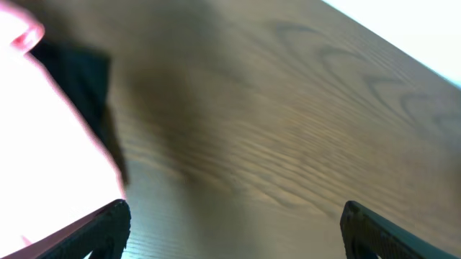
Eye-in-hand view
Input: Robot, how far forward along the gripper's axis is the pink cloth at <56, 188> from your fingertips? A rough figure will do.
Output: 8 cm
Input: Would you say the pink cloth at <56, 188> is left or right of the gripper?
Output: left
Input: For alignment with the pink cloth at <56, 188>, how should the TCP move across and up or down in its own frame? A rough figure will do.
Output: left by 15 cm and down by 6 cm
